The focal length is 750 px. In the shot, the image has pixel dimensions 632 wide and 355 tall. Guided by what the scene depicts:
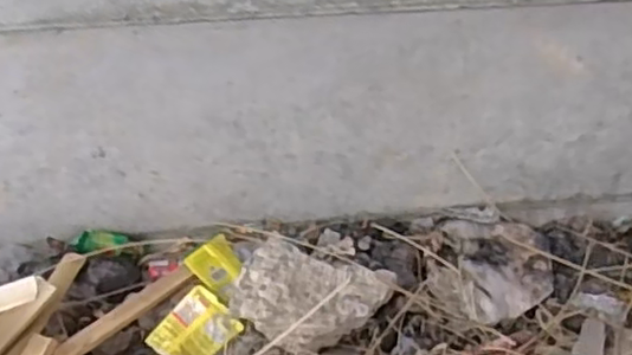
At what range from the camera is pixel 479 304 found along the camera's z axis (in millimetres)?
1166

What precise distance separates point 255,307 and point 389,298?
0.210 meters

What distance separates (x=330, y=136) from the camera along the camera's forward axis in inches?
47.30

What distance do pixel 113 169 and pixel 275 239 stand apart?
289mm

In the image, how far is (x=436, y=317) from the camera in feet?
3.864

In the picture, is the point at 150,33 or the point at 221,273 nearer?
the point at 150,33

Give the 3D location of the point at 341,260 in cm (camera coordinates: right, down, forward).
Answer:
(4.0, 13.2, 119.7)

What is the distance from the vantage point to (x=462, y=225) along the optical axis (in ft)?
4.266

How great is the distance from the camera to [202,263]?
4.036 ft

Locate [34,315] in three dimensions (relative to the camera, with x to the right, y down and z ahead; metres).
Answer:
(-0.405, 0.198, 1.074)

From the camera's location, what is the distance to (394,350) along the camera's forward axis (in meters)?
1.130

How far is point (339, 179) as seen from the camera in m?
1.255

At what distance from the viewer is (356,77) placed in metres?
1.146

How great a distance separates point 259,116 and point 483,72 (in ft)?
1.168

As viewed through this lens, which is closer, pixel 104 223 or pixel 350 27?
pixel 350 27

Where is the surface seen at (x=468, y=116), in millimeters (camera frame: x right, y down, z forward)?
(245, -99, 1223)

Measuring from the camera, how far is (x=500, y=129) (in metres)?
1.247

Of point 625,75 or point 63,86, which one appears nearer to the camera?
point 63,86

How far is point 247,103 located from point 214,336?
1.174ft

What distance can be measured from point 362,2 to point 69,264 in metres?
0.609

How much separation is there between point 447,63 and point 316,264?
37.0 cm
